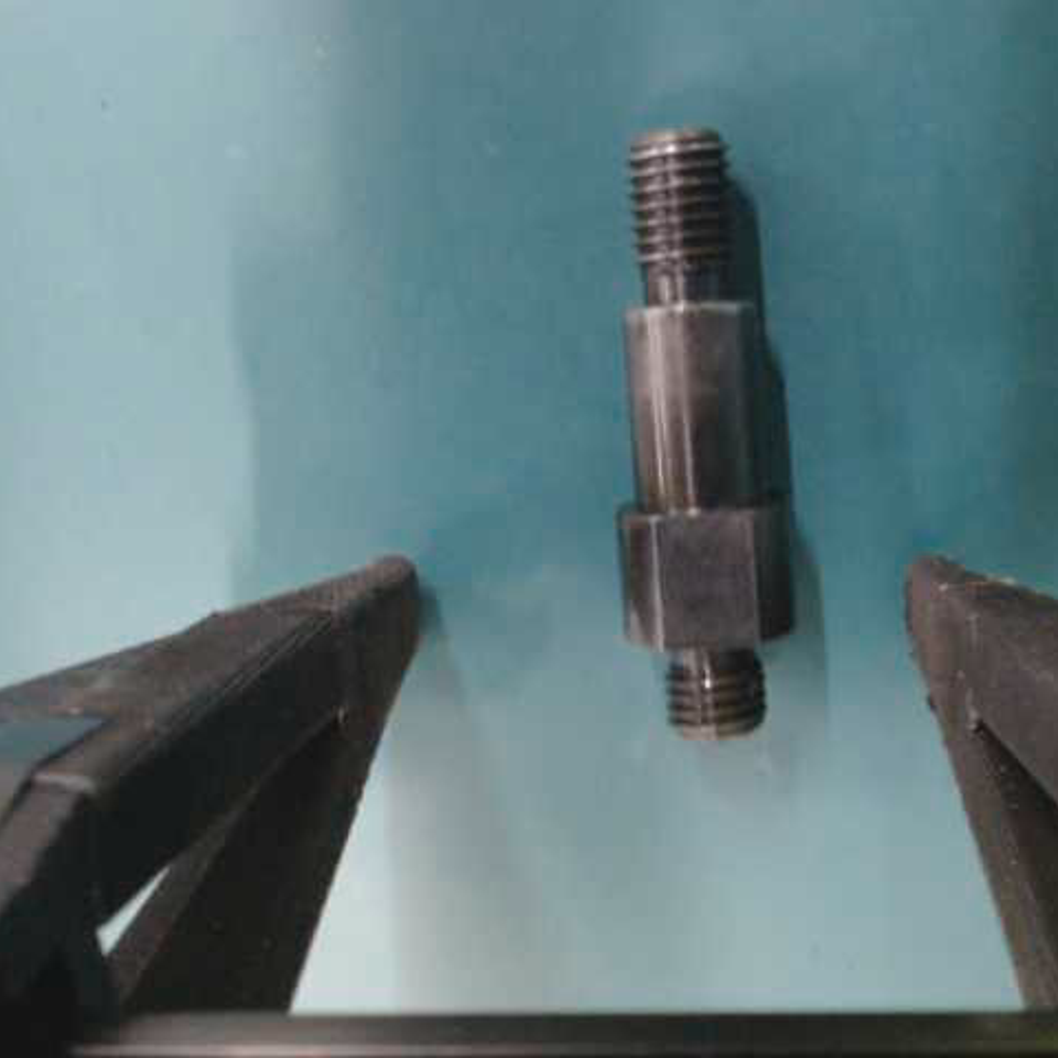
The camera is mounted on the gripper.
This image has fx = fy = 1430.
Whats the length of the dark threaded shaft seen at x=675, y=164
=> 1.7 cm
Where along the depth axis is the dark threaded shaft seen at x=675, y=164, counting from the camera?
=> 15.0 cm
